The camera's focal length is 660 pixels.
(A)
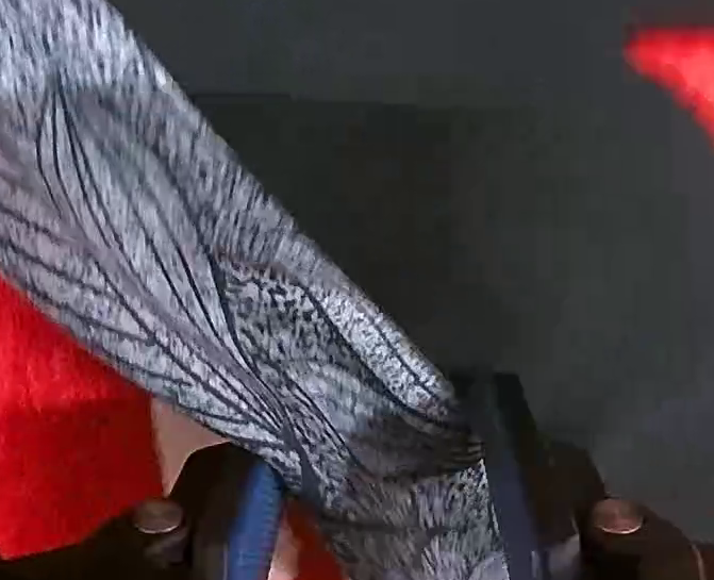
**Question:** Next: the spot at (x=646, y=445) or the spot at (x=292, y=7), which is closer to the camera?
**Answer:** The spot at (x=292, y=7).

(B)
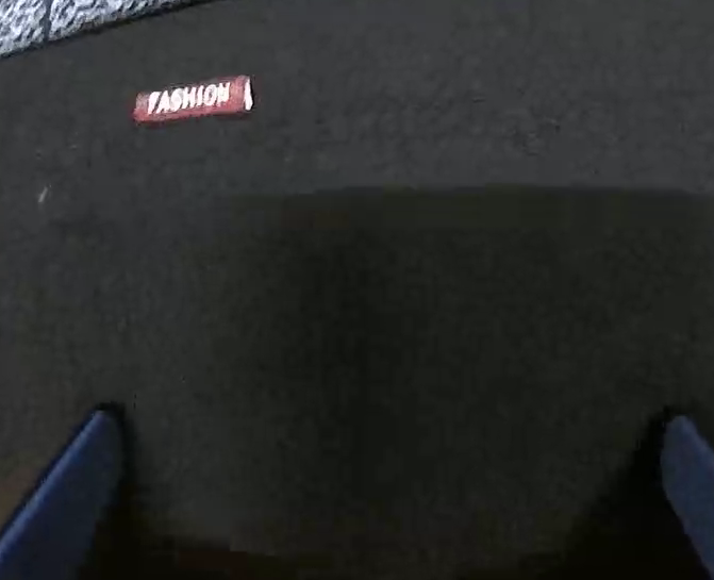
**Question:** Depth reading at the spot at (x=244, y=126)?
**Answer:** 11.0 cm.

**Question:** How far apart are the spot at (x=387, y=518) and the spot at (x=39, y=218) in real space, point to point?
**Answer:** 8.4 cm.

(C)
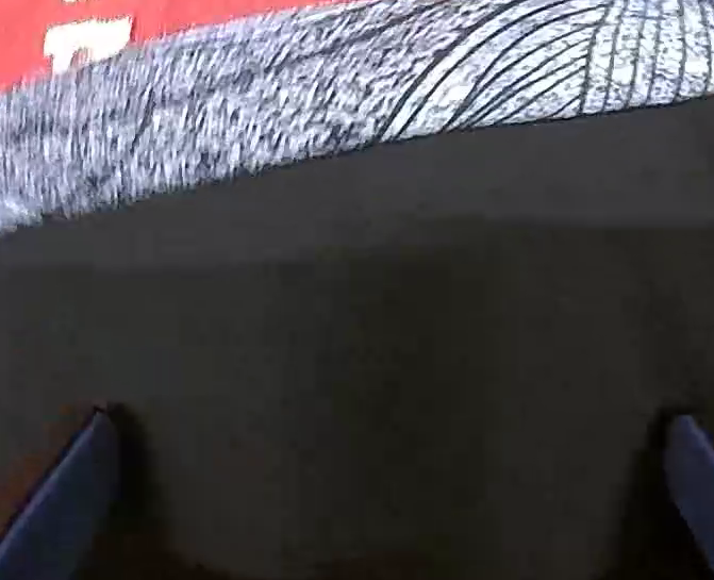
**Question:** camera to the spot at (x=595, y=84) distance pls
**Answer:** 10.8 cm.

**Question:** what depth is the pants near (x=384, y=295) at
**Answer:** 11.1 cm.

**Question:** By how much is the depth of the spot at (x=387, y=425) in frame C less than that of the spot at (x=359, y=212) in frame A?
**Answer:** 3.3 cm.

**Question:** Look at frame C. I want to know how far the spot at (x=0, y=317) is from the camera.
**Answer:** 12.4 cm.

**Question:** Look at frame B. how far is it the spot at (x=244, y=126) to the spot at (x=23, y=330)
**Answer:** 5.7 cm.

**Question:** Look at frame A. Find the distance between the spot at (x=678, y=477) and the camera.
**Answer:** 18.4 cm.

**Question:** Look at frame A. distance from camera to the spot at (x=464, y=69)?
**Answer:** 14.4 cm.

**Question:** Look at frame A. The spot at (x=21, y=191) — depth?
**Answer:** 11.8 cm.

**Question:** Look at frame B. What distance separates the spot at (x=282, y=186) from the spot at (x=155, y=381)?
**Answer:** 4.0 cm.

